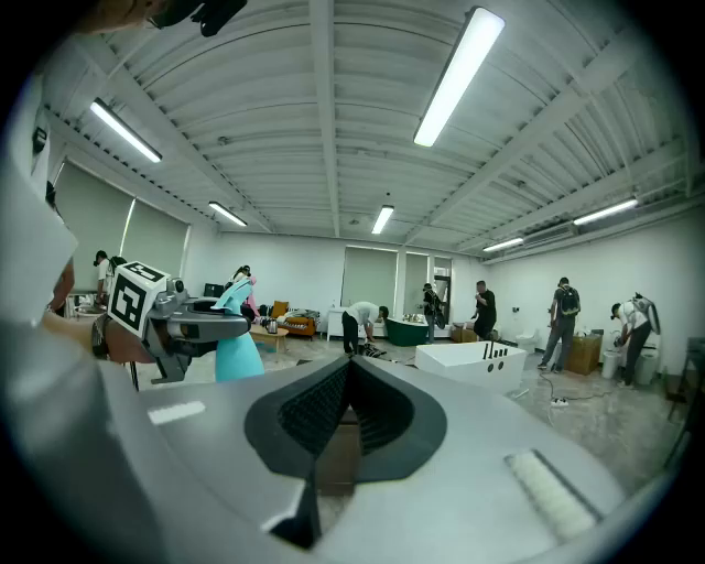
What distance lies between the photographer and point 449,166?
1757 mm

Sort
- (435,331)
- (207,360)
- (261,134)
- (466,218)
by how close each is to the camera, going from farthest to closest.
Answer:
(435,331)
(466,218)
(207,360)
(261,134)

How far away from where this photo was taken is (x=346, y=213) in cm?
337.0

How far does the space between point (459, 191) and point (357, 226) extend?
250.9 centimetres

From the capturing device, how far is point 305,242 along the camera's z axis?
4.61 metres

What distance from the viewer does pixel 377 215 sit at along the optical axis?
340.5 cm

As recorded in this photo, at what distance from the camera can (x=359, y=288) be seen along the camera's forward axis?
183.18 inches

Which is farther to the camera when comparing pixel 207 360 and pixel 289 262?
pixel 289 262

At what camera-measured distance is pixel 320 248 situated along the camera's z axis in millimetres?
4632

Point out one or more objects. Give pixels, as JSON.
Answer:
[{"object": "spray bottle", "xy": [236, 350]}]

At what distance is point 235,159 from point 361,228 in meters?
3.15

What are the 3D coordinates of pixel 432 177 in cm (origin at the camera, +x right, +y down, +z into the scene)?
(112.3, -142.5, 202.8)

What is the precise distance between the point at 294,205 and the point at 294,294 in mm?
2377

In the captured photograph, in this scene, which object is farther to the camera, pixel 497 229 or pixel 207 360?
pixel 497 229

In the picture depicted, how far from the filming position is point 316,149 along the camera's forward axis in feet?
5.62

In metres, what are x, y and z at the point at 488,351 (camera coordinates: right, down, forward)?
(1.788, 0.975, 1.740)

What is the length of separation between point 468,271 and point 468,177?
379.2 centimetres

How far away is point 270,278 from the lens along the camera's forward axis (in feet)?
14.58
